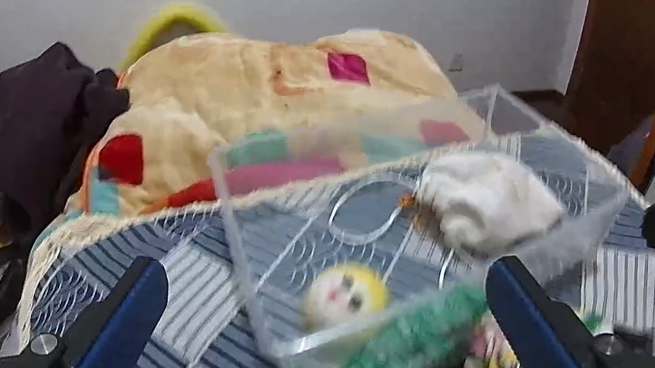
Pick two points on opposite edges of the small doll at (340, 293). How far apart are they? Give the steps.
Actual span: about 4.8 cm
Edge pixels: (303, 304), (384, 282)
Span in pixels = sqrt((384 - 303)^2 + (304 - 282)^2) = 84 px
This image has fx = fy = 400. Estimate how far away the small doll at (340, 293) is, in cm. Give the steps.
Depth = focal length * actual span / span in pixels = 400 * 4.8 / 84 = 22.9 cm
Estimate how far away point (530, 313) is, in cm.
8.1
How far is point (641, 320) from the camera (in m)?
0.214
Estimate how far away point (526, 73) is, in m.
2.119
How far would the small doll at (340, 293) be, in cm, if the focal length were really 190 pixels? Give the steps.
Depth = focal length * actual span / span in pixels = 190 * 4.8 / 84 = 10.9 cm
